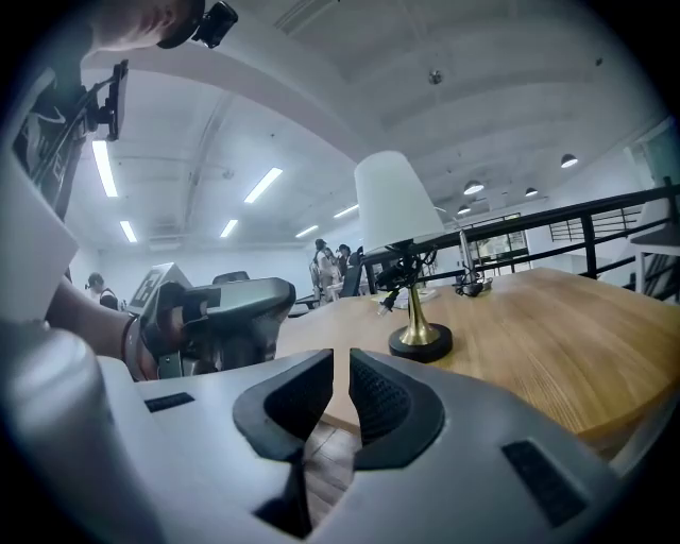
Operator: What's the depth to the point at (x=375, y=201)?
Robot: ~25.4 centimetres
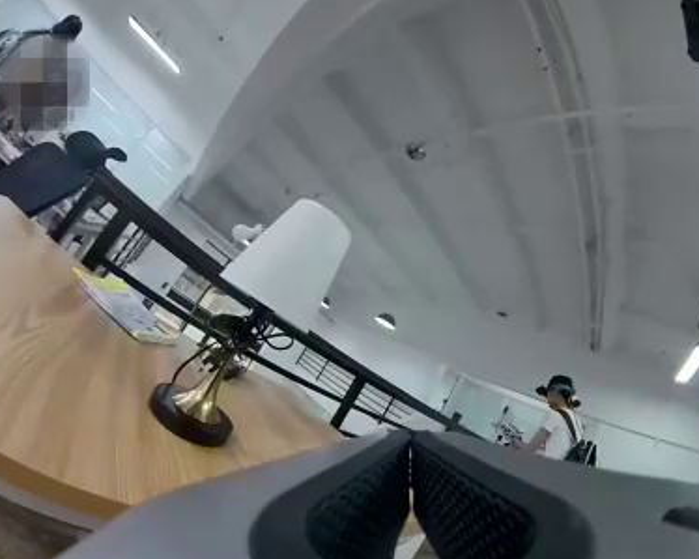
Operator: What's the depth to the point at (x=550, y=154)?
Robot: ~211.9 centimetres
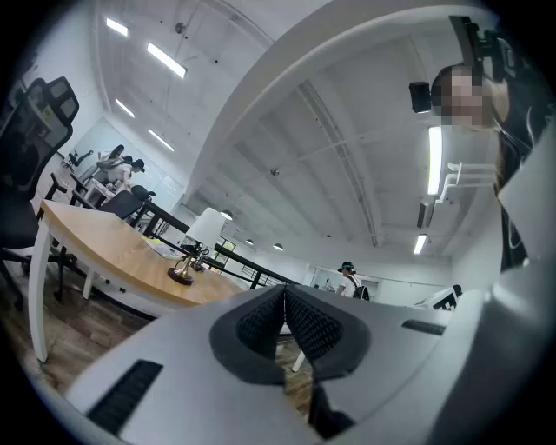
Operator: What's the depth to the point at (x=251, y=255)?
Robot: ~665.2 centimetres
